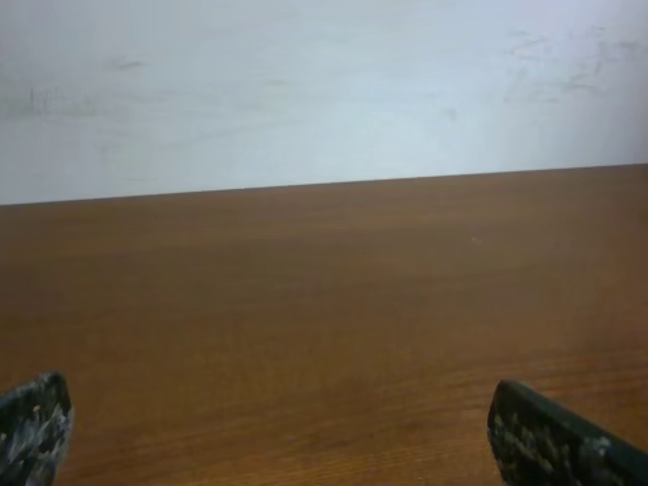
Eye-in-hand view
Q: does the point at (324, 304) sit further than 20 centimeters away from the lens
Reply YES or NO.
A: YES
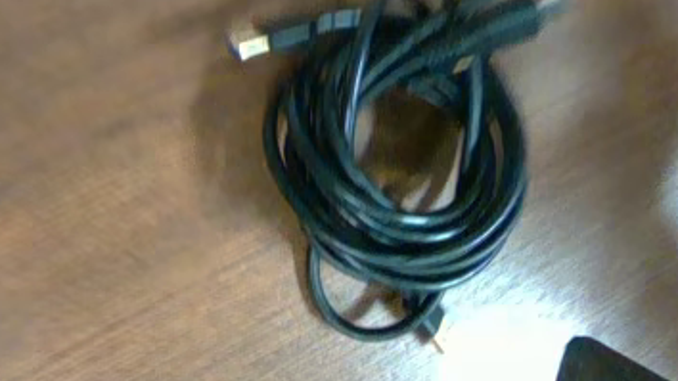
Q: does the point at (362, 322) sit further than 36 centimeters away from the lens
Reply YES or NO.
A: NO
